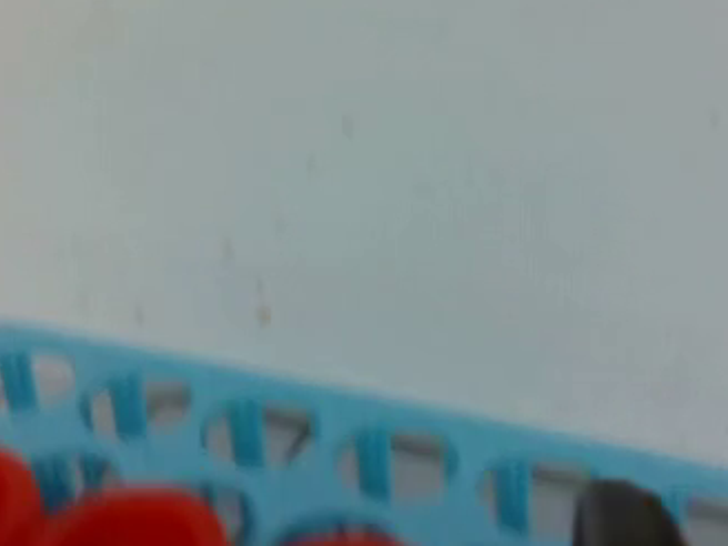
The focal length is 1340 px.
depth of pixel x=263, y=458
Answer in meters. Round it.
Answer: 0.31 m
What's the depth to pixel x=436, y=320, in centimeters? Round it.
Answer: 32 cm
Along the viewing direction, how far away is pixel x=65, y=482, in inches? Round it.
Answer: 11 in
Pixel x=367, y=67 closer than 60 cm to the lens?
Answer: yes
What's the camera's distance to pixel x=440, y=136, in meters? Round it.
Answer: 0.29 m
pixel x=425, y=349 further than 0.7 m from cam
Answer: no
